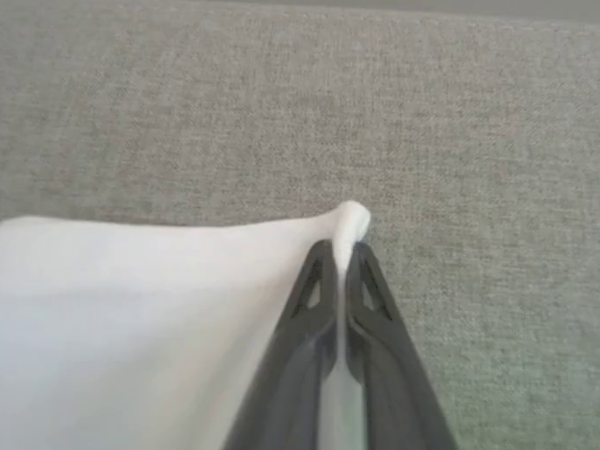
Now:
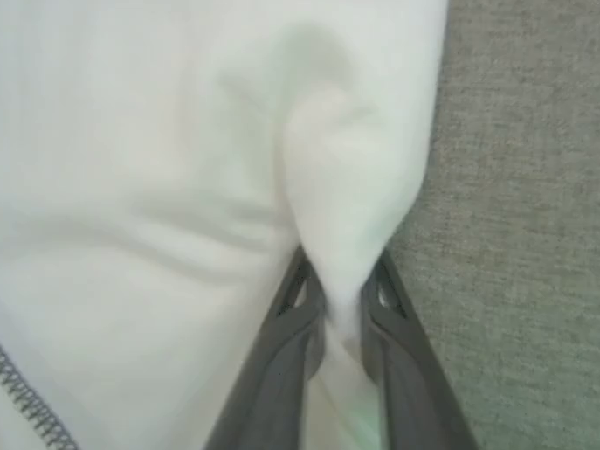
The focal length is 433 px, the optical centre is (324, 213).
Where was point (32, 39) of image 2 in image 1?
out of view
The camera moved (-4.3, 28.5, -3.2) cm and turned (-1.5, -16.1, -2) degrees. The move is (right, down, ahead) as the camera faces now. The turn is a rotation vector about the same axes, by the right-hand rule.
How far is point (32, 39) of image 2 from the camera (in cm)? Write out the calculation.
Same point in image 1: out of view, so can't triangulate
Estimated depth ≈ 12.8 cm
